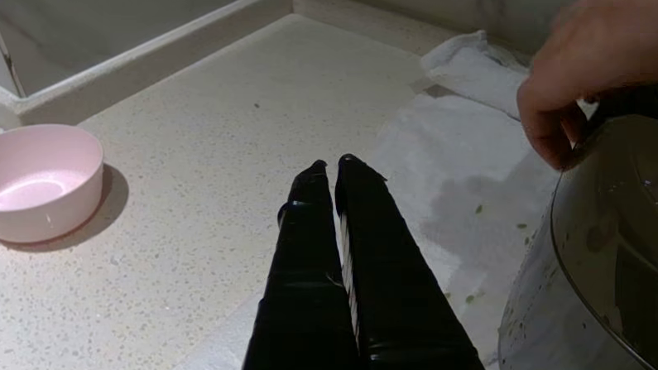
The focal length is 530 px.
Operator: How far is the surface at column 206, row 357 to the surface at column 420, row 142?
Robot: 28.9 centimeters
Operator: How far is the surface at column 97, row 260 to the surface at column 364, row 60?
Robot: 39.7 centimeters
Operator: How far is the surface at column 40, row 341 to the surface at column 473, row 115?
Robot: 43.5 centimeters
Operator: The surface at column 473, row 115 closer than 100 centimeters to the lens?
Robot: Yes
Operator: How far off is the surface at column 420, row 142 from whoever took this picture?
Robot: 51.9 centimeters
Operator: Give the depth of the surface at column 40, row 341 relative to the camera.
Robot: 35.0 centimeters
